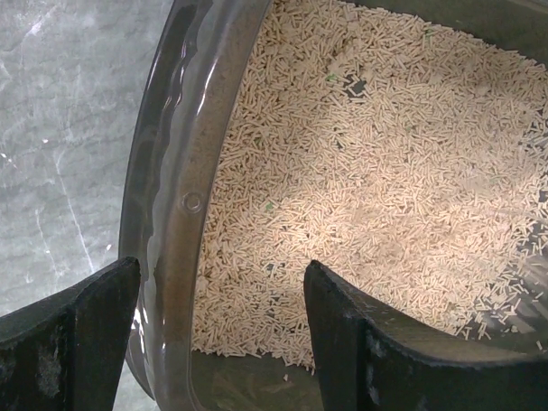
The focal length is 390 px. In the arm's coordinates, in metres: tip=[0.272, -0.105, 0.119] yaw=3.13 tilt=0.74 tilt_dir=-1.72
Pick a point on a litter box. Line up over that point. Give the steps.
Litter box: pixel (216, 393)
Spot straight below the gripper: (208, 227)
Offset right in the picture ≈ 0.003 m
Offset up in the picture ≈ -0.086 m
Picture right, in the arm's axes = (cos(yaw), sin(yaw)) = (cos(3.13), sin(3.13)) = (-1.000, 0.012)
Picture up, in the arm's axes = (-sin(yaw), cos(yaw)) = (-0.012, -1.000)
Move = offset right × picture right + offset up × picture up = 0.003 × (-1.000, 0.012) + (-0.086) × (-0.012, -1.000) = (-0.002, 0.086) m
New position = tip + move = (0.272, -0.105) + (-0.002, 0.086) = (0.270, -0.019) m
Distance to move = √((-0.002)² + 0.086²) = 0.086 m
Lined up already (within 0.02 m)? 0.086 ≥ 0.02, so no
